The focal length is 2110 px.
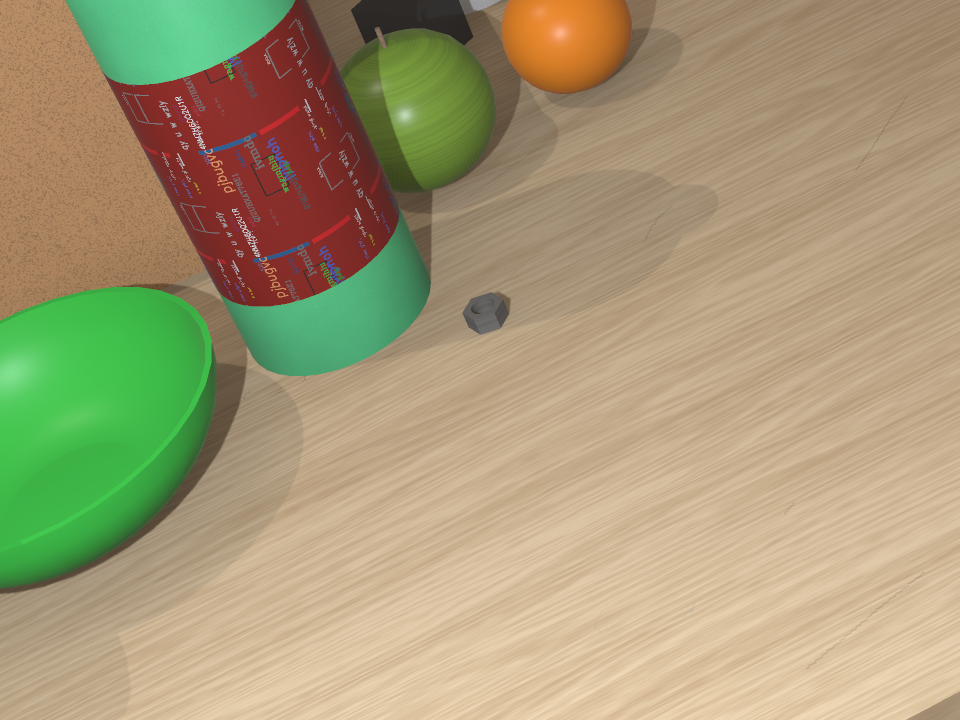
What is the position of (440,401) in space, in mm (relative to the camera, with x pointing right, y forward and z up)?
(-16, 870, -17)

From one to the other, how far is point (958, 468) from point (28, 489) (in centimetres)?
40.5

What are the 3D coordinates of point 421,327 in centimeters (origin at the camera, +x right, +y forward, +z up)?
(-2.5, 91.5, 1.4)

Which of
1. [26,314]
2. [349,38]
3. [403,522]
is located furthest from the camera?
[349,38]

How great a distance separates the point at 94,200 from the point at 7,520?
165 millimetres

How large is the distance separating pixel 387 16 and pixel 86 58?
20.8 centimetres

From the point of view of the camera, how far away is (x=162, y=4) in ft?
2.638

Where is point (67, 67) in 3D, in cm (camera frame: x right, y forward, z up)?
(-18.5, 94.2, 13.1)

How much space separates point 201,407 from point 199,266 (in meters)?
0.183

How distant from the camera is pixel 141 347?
3.047 feet

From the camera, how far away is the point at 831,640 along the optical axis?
0.697m

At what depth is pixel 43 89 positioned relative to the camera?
94.5cm

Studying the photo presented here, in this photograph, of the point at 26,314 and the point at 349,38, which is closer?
the point at 26,314

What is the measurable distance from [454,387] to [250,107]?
14.3 cm

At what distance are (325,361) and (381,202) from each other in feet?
0.240

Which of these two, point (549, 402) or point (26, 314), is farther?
point (26, 314)

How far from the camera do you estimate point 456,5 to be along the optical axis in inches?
42.89

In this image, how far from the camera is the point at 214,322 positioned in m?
0.975

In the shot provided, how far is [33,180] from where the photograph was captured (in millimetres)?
968

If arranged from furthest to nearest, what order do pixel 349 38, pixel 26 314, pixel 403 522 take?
pixel 349 38
pixel 26 314
pixel 403 522

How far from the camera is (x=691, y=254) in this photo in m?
0.889

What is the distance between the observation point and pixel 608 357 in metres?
0.854
